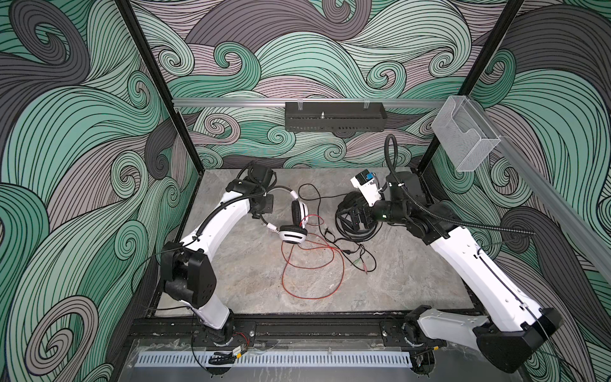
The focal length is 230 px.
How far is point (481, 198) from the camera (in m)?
0.880
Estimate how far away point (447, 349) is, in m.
0.724
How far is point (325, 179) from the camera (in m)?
1.221
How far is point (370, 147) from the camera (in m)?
1.197
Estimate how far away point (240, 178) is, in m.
1.213
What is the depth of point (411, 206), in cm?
51.5
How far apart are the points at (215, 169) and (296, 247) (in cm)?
64.1
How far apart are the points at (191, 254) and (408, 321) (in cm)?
62.4
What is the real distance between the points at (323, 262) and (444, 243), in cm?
53.2
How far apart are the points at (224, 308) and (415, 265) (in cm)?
71.7
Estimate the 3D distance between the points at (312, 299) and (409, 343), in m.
0.326
